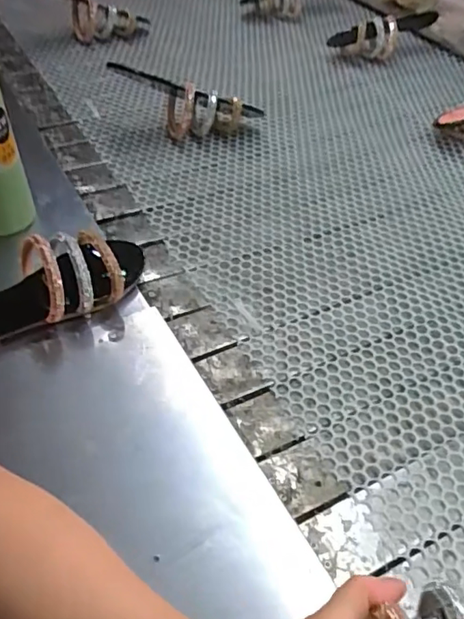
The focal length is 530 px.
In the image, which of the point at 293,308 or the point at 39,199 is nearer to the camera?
the point at 293,308

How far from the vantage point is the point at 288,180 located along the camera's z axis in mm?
809

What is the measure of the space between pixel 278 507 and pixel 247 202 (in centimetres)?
47.6

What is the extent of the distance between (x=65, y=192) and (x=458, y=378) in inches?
20.55

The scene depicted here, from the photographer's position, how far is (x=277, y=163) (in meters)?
0.84

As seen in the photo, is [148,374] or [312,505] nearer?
[312,505]

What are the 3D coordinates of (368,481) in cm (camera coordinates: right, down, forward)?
(12.3, 15.6, 46.4)

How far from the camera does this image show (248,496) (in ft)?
1.41

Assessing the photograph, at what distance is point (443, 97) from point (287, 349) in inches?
29.98

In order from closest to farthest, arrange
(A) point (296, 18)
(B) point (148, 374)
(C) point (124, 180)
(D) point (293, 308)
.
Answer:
(B) point (148, 374) < (D) point (293, 308) < (C) point (124, 180) < (A) point (296, 18)

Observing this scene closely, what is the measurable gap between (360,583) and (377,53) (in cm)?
106.8

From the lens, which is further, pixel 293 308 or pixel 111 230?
pixel 111 230

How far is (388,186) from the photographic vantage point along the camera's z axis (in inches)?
32.21

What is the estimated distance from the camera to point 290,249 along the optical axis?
2.301 ft

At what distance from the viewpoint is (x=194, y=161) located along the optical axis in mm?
827

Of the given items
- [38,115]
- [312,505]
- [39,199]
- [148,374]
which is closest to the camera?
[312,505]

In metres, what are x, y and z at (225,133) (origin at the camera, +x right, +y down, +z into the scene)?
(-0.010, -0.272, 0.866)

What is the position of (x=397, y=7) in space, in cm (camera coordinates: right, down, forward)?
(36.1, -65.1, 122.8)

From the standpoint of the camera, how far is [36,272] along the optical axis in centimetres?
56.4

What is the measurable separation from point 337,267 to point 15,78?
64.8 centimetres

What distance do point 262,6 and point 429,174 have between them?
63.6 cm

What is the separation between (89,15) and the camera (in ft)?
3.53

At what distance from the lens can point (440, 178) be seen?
0.84m
